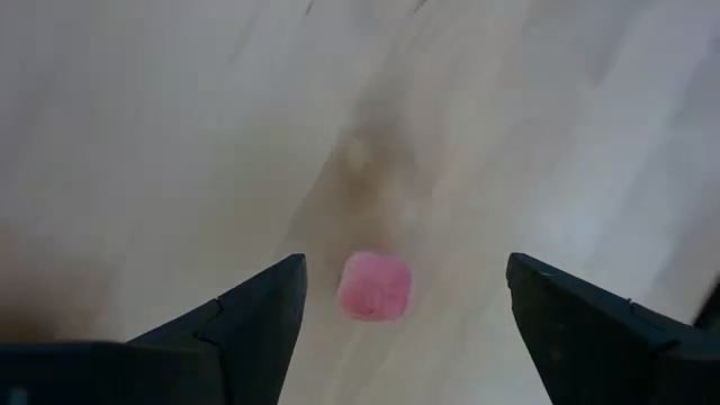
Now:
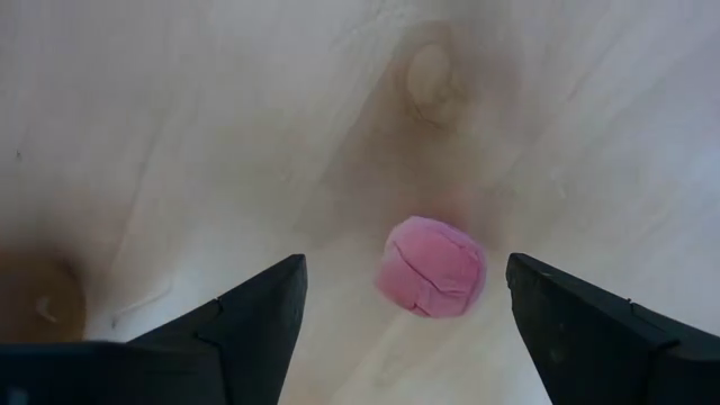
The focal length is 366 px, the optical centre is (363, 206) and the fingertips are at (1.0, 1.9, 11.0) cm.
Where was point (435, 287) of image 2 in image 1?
[385, 295]
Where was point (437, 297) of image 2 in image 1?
[386, 302]
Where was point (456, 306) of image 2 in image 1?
[398, 307]
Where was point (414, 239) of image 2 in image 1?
[367, 264]
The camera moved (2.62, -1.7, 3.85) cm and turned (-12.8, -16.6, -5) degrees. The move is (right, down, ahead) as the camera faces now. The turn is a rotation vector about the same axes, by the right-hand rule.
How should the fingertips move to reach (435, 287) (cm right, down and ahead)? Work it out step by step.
Match in image 1: (385, 295)
Lens distortion: small
Without the rotation = (385, 295) rotated by (12.8, 16.6, 5) degrees = (490, 220)
Parallax in y = 220 − 287 = -67 px
Pixels from centre = 220 − 206 = 14 px
Depth = (focal length × move down − pixels from centre × move ahead) / parallax = (366 × (-1.7) − 14 × 3.85) / (-67) = (-622.2 − 53.9) / (-67) = -676.1 / (-67) = 10.1 cm
Right of the camera = (x − centre x) × depth / focal length = (435 − 363) × 10.1 / 366 = 2.0 cm
Down from the camera = (y − centre y) × depth / focal length = (287 − 206) × 10.1 / 366 = 2.2 cm
Offset = (right, down, depth) − fingertips = (2.0, 2.2, 10.1) − (1.0, 1.9, 11.0) = (1.0, 0.3, -0.9) cm
Between the fingers? yes
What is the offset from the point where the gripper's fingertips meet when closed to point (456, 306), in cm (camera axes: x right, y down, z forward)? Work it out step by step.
Match in image 1: (398, 307)
Lens distortion: small
Without the rotation = (398, 307) rotated by (12.8, 16.6, 5) degrees = (502, 234)
Parallax in y = 234 − 306 = -72 px
Pixels from centre = 234 − 206 = 28 px
Depth = (focal length × move down − pixels from centre × move ahead) / parallax = (366 × (-1.7) − 28 × 3.85) / (-72) = (-622.2 − 107.8) / (-72) = -730 / (-72) = 10.1 cm
Right of the camera = (x − centre x) × depth / focal length = (456 − 363) × 10.1 / 366 = 2.6 cm
Down from the camera = (y − centre y) × depth / focal length = (306 − 206) × 10.1 / 366 = 2.8 cm
Offset = (right, down, depth) − fingertips = (2.6, 2.8, 10.1) − (1.0, 1.9, 11.0) = (1.6, 0.9, -0.9) cm
Between the fingers? yes
